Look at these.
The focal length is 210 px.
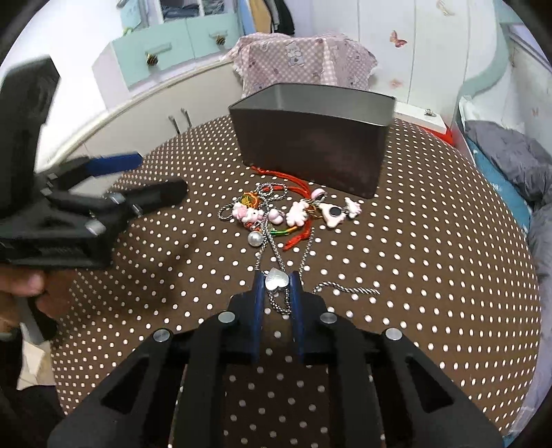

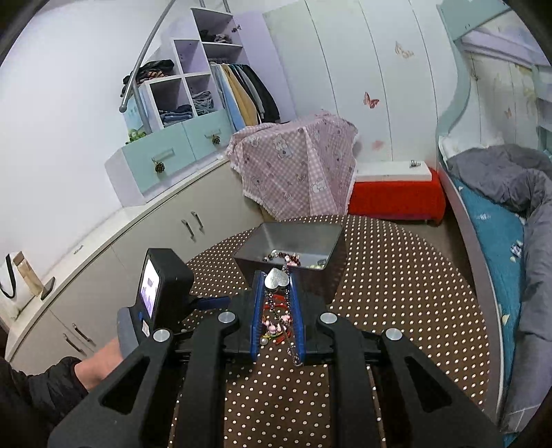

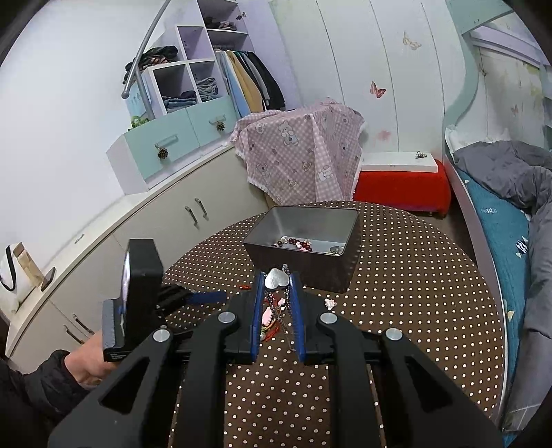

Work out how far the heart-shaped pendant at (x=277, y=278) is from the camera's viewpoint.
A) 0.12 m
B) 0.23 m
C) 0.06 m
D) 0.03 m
A
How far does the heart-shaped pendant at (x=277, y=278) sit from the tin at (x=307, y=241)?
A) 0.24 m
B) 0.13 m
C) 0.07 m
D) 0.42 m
A
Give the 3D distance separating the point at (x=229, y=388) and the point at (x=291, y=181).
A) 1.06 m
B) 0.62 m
A
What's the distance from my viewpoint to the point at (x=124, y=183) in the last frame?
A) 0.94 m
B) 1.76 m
A
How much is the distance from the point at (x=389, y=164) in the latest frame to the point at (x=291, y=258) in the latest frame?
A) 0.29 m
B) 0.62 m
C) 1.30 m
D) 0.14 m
C
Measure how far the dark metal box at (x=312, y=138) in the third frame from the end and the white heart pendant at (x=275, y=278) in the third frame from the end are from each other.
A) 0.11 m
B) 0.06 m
A
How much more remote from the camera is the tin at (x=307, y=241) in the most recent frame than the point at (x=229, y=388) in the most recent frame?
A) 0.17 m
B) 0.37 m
A
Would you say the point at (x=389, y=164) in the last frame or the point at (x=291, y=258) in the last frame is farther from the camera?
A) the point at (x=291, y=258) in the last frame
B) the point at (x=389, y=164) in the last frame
B
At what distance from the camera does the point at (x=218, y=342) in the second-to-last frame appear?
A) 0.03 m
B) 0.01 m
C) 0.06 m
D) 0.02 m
C
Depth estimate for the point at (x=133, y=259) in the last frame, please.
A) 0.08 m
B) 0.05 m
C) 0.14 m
C
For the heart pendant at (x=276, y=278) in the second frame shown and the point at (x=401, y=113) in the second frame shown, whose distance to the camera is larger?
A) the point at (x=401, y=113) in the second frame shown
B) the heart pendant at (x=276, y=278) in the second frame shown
A
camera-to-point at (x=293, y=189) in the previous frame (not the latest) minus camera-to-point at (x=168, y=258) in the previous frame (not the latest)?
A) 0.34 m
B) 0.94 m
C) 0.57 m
B
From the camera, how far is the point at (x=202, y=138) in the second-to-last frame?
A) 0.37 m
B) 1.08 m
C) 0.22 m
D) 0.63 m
B
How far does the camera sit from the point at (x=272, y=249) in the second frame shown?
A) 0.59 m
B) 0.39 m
B
